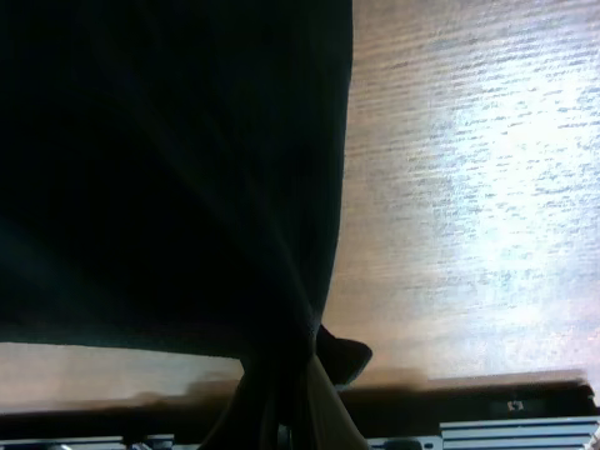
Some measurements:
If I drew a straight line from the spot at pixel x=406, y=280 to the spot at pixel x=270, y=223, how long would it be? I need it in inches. 3.4in
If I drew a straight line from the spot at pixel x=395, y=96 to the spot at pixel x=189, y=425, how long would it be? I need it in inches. 11.7in
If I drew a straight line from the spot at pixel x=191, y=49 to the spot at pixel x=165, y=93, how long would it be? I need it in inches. 0.8in
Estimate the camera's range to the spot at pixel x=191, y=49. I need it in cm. 13.3cm
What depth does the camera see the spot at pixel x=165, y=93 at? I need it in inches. 5.6in
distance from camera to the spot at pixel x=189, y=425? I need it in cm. 31.9cm
